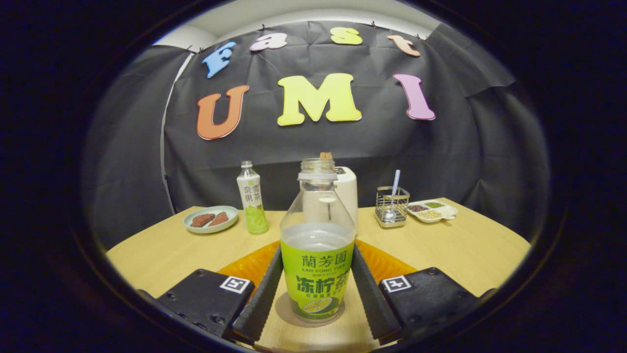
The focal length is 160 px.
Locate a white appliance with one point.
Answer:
[349,193]

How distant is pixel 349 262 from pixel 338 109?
1.976 feet

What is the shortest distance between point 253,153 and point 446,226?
72.7cm

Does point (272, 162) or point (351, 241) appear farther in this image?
point (272, 162)

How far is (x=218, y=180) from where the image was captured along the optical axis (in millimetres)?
602

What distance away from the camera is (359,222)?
0.429 m

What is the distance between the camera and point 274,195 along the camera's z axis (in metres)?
0.607

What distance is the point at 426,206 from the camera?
430 millimetres

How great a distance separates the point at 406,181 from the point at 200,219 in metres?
0.789

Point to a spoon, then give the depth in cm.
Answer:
(392, 206), 37.3 cm

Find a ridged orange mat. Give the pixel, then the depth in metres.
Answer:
(245, 267), 0.086 metres

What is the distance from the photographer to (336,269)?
0.324 ft

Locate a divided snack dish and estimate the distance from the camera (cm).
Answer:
(433, 211), 38.2 cm

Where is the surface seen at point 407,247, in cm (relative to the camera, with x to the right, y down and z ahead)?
(18.9, 16.4, 26.5)

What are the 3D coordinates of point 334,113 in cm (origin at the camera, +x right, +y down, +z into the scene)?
(6.4, -29.8, 56.4)

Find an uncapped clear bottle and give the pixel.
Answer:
[317, 274]

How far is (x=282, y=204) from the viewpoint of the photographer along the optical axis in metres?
0.611

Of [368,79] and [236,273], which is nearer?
[236,273]

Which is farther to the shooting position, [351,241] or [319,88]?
[319,88]

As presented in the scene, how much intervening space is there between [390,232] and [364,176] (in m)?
0.293

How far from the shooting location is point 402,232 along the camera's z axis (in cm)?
33.3

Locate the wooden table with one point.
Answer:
(161, 255)

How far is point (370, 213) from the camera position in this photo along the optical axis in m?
0.496
